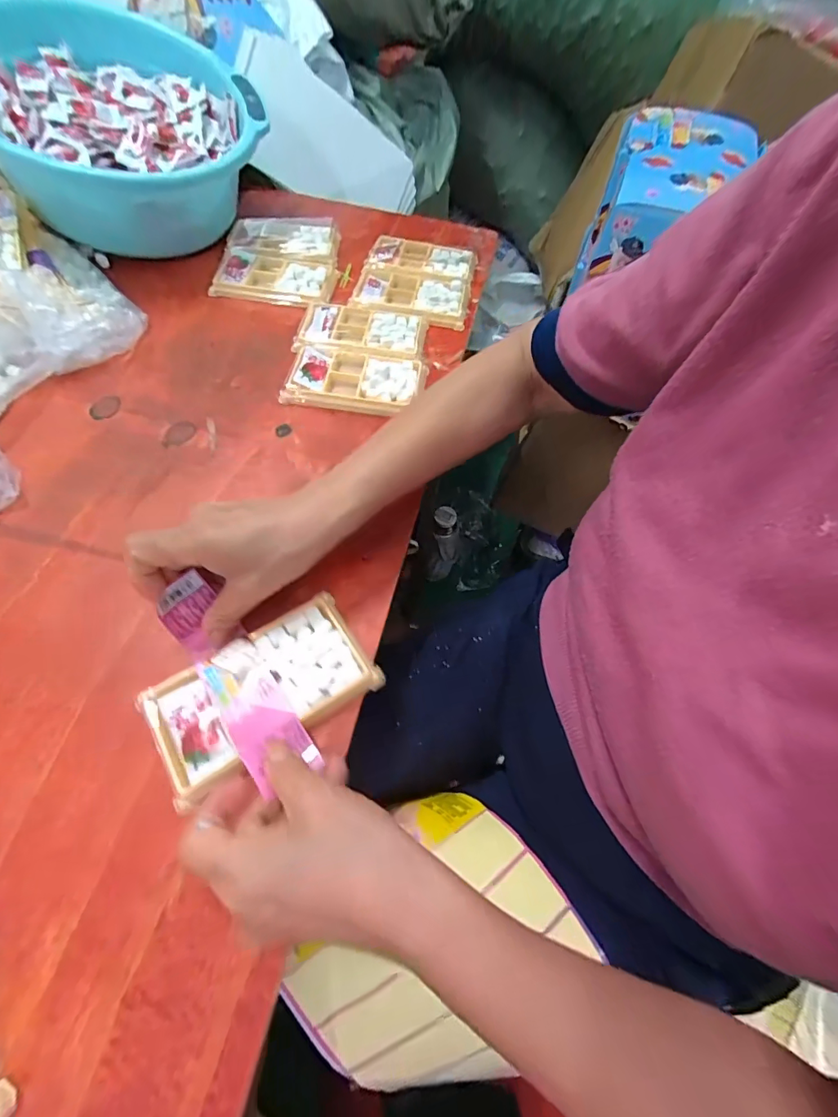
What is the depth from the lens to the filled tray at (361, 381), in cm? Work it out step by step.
Opposite edges: (289, 373), (423, 389)
Physical size parallel to the image plane ≈ 13.6 cm
Size in the image = √((423 − 289)² + (389 − 373)²) = 135 px
Focal length ≈ 430 px
Depth = focal length × physical size ÷ size in the image = 430 × 13.6 ÷ 135 = 43.3 cm
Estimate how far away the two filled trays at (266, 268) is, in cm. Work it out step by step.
Opposite edges: (215, 273), (337, 273)
Physical size parallel to the image plane ≈ 14.9 cm
Size in the image = 337 − 215 = 122 px
Depth = focal length × physical size ÷ size in the image = 430 × 14.9 ÷ 122 = 52.5 cm
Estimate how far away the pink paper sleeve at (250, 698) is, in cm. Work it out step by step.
Opposite edges: (193, 568), (314, 768)
Physical size parallel to the image plane ≈ 15.2 cm
Size in the image = √((314 − 193)² + (768 − 568)²) = 234 px
Depth = focal length × physical size ÷ size in the image = 430 × 15.2 ÷ 234 = 27.9 cm
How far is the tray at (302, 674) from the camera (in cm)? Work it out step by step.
Opposite edges: (160, 757), (351, 633)
Physical size parallel to the image plane ≈ 15.0 cm
Size in the image = √((351 − 160)² + (757 − 633)²) = 228 px
Depth = focal length × physical size ÷ size in the image = 430 × 15.0 ÷ 228 = 28.3 cm
